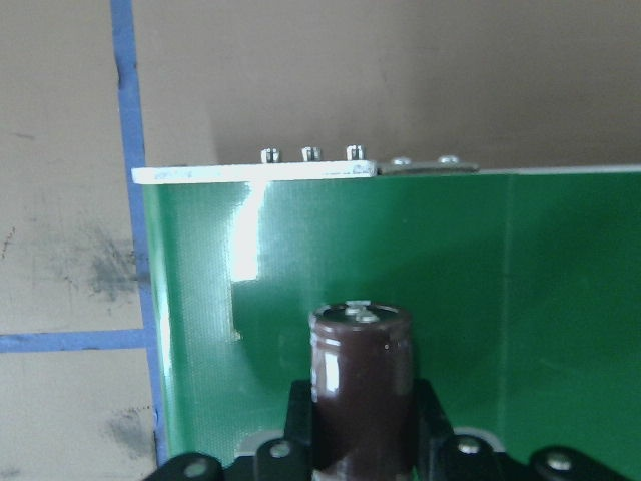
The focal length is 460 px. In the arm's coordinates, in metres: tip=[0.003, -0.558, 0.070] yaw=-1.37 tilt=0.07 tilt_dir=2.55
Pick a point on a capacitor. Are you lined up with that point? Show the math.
Capacitor: pixel (360, 385)
Going straight down, the gripper lands at: (359, 408)
Offset right in the picture: about -0.001 m
Offset up in the picture: about 0.022 m
Picture right, in the arm's axes = (cos(yaw), sin(yaw)) = (cos(-1.37), sin(-1.37)) = (0.199, -0.980)
Picture up, in the arm's axes = (-sin(yaw), cos(yaw)) = (0.980, 0.199)
Move = offset right * picture right + offset up * picture up = -0.001 * (0.199, -0.980) + 0.022 * (0.980, 0.199) = (0.021, 0.005) m
Goal = tip + move = (0.003, -0.558) + (0.021, 0.005) = (0.024, -0.553) m
Distance to move = sqrt(0.021^2 + 0.005^2) = 0.022 m
Lined up (within 0.02 m)? 0.022 >= 0.02, so no
